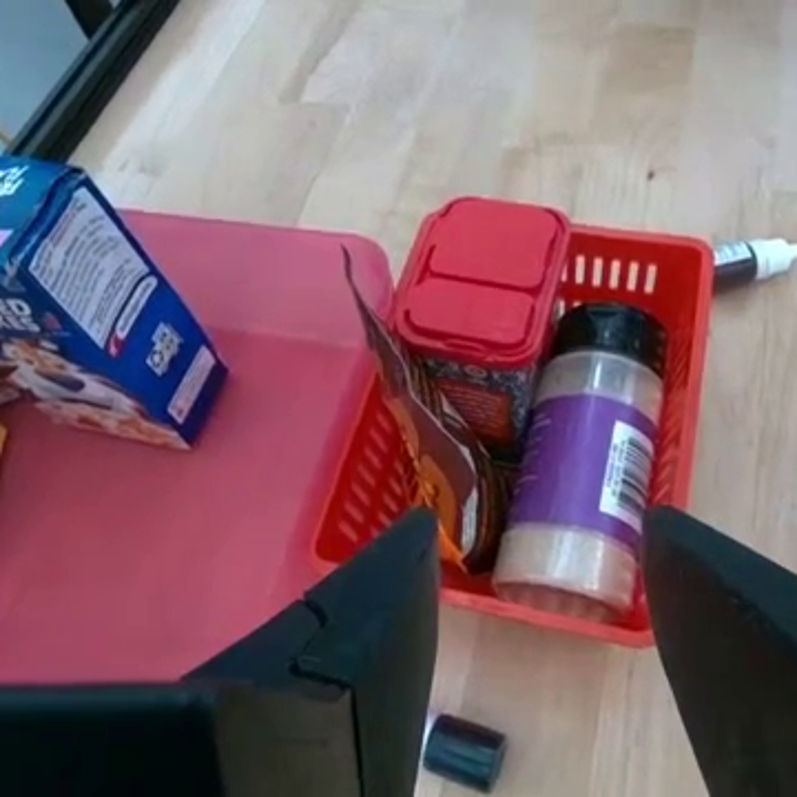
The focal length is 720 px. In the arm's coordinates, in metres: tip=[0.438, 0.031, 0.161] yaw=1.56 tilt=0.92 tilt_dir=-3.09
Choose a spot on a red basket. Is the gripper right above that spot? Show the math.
Red basket: at (685, 280)
Where the gripper would land: (538, 717)
Gap right in the image ≈ 0.063 m
Gap up in the image ≈ 0.144 m
Image right, in the arm's axes = (cos(yaw), sin(yaw)) = (cos(1.56), sin(1.56)) = (0.011, 1.000)
Image up, in the arm's axes = (-sin(yaw), cos(yaw)) = (-1.000, 0.011)
Move = gap right · image right + gap up · image up = 0.063 · (0.011, 1.000) + 0.144 · (-1.000, 0.011) = (-0.143, 0.065) m
Goal = tip + move = (0.438, 0.031) + (-0.143, 0.065) = (0.295, 0.096) m
Length of the move = √((-0.143)² + 0.065²) = 0.157 m
Lined up (within 0.02 m)? 0.157 ≥ 0.02, so no
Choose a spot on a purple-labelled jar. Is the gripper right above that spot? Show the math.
Purple-labelled jar: at (585, 479)
Where the gripper would land: (538, 717)
Gap right in the image ≈ 0.019 m
Gap up in the image ≈ 0.064 m
Image right, in the arm's axes = (cos(yaw), sin(yaw)) = (cos(1.56), sin(1.56)) = (0.011, 1.000)
Image up, in the arm's axes = (-sin(yaw), cos(yaw)) = (-1.000, 0.011)
Move = gap right · image right + gap up · image up = 0.019 · (0.011, 1.000) + 0.064 · (-1.000, 0.011) = (-0.064, 0.020) m
Goal = tip + move = (0.438, 0.031) + (-0.064, 0.020) = (0.374, 0.051) m
Length of the move = √((-0.064)² + 0.020²) = 0.067 m
Lined up (within 0.02 m)? 0.067 ≥ 0.02, so no
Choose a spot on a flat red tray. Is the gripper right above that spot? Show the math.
Flat red tray: at (233, 479)
Where the gripper would land: (538, 717)
Gap right in the image ≈ -0.124 m
Gap up in the image ≈ 0.096 m
Image right, in the arm's axes = (cos(yaw), sin(yaw)) = (cos(1.56), sin(1.56)) = (0.011, 1.000)
Image up, in the arm's axes = (-sin(yaw), cos(yaw)) = (-1.000, 0.011)
Move = gap right · image right + gap up · image up = -0.124 · (0.011, 1.000) + 0.096 · (-1.000, 0.011) = (-0.097, -0.123) m
Goal = tip + move = (0.438, 0.031) + (-0.097, -0.123) = (0.341, -0.092) m
Length of the move = √((-0.097)² + (-0.123)²) = 0.157 m
Lined up (within 0.02 m)? 0.157 ≥ 0.02, so no
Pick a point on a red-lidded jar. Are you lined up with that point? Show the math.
Red-lidded jar: at (474, 299)
Where the gripper would land: (538, 717)
Gap right in the image ≈ -0.014 m
Gap up in the image ≈ 0.110 m
Image right, in the arm's axes = (cos(yaw), sin(yaw)) = (cos(1.56), sin(1.56)) = (0.011, 1.000)
Image up, in the arm's axes = (-sin(yaw), cos(yaw)) = (-1.000, 0.011)
Move = gap right · image right + gap up · image up = -0.014 · (0.011, 1.000) + 0.110 · (-1.000, 0.011) = (-0.110, -0.013) m
Goal = tip + move = (0.438, 0.031) + (-0.110, -0.013) = (0.328, 0.018) m
Length of the move = √((-0.110)² + (-0.013)²) = 0.111 m
Lined up (within 0.02 m)? 0.111 ≥ 0.02, so no
